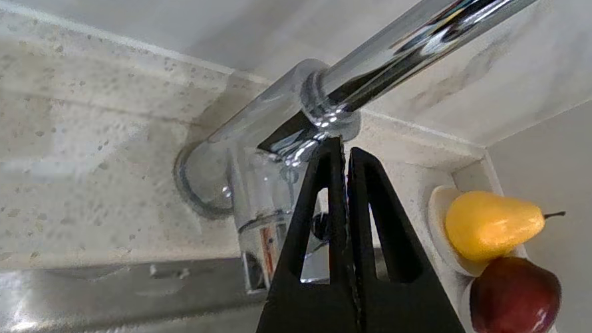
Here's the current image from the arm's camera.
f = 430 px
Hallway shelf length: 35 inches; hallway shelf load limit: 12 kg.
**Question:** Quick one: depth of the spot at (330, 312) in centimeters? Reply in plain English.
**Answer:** That's 8.1 cm.

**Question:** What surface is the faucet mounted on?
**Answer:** It is mounted on a speckled beige countertop next to a metal sink.

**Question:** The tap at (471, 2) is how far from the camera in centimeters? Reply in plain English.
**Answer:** Roughly 16.3 cm.

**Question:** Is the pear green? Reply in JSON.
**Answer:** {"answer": false}

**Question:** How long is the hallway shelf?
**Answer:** 35 inches

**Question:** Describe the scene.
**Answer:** A black gripper reaches toward a shiny metal faucet and a clear container on a speckled beige counter beside a metal sink. A yellow pear and a dark red, apple-like fruit sit to the right. Behind the counter is a pale, marbled wall.

